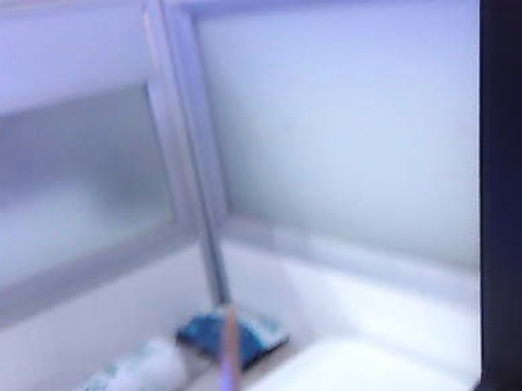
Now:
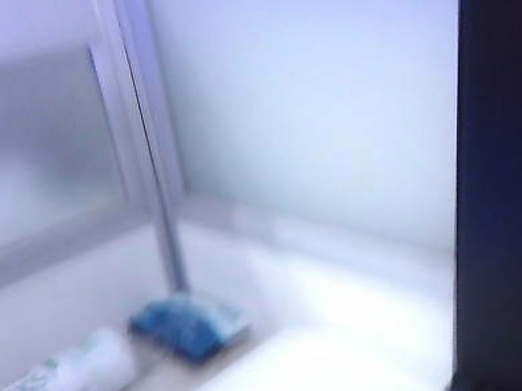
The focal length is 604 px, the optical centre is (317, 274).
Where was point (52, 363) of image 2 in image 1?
[112, 368]
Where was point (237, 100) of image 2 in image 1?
[279, 128]
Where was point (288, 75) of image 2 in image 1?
[326, 104]
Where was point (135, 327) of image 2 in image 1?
[182, 338]
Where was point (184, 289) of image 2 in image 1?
[227, 303]
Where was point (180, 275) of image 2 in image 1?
[223, 290]
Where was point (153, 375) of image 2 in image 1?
[202, 380]
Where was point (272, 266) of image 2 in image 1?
[310, 279]
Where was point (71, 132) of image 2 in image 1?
[128, 159]
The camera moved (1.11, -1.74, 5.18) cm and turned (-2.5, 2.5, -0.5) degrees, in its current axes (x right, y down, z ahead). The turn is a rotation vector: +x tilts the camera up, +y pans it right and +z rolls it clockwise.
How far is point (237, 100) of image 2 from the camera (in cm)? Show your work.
Same point in image 1: (279, 128)
Lens distortion: small
Without the rotation = (279, 128) rotated by (2.5, -2.5, 0.5) degrees = (253, 99)
Shift in x = 253 - 237 = 16 px
Pixels from centre = 253 - 317 = -64 px
Depth = (focal length * move right - pixels from centre * move ahead) / shift = (604 * 1.11 - (-64) * 5.18) / 16 = (670.44 - (-331.52)) / 16 = 1001.96 / 16 = 62.6 cm
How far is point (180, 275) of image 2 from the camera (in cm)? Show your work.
Same point in image 1: (223, 290)
Lens distortion: small
Without the rotation = (223, 290) rotated by (2.5, -2.5, 0.5) degrees = (196, 263)
Shift in x = 196 - 180 = 16 px
Pixels from centre = 196 - 317 = -121 px
Depth = (focal length * move right - pixels from centre * move ahead) / shift = (604 * 1.11 - (-121) * 5.18) / 16 = (670.44 - (-626.78)) / 16 = 1297.22 / 16 = 81.1 cm
